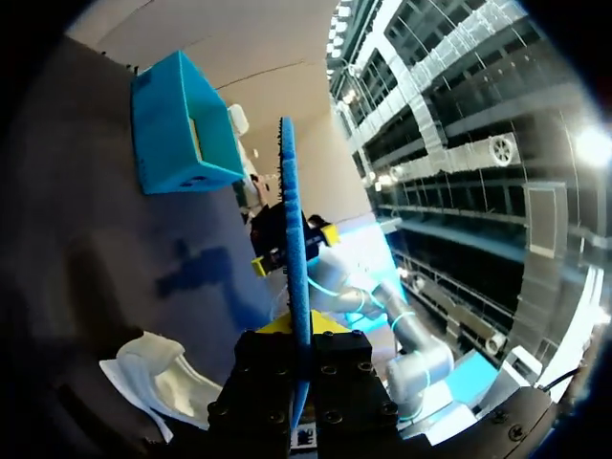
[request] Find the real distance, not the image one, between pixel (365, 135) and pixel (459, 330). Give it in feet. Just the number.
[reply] 23.2
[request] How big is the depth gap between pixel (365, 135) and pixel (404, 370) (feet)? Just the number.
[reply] 18.3
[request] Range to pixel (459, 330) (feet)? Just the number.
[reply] 14.5
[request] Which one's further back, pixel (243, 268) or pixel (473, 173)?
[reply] pixel (473, 173)
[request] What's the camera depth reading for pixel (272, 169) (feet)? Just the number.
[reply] 7.8
